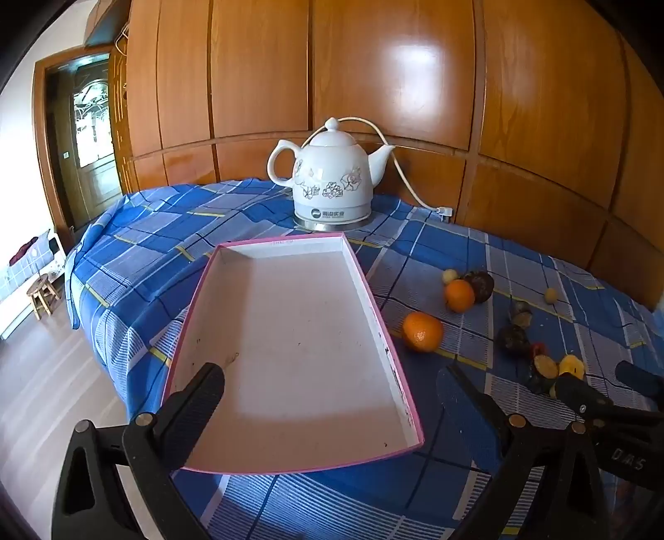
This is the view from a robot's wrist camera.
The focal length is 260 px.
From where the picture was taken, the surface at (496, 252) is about 40.2 centimeters away.
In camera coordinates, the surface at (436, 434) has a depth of 16.4 centimeters.
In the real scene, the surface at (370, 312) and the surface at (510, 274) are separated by 28.8 centimeters, point to point.
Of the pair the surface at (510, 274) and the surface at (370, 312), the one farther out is the surface at (510, 274).
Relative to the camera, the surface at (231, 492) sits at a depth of 13.2 centimeters.
